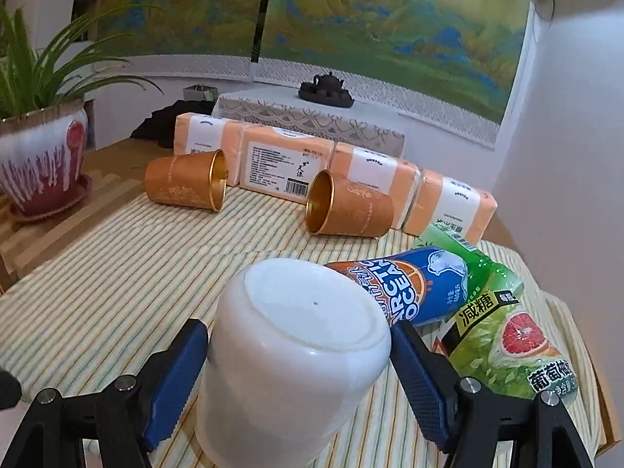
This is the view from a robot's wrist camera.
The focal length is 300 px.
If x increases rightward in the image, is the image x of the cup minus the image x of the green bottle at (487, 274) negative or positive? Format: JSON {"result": "negative"}
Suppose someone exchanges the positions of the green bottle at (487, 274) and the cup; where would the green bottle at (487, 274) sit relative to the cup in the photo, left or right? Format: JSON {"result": "left"}
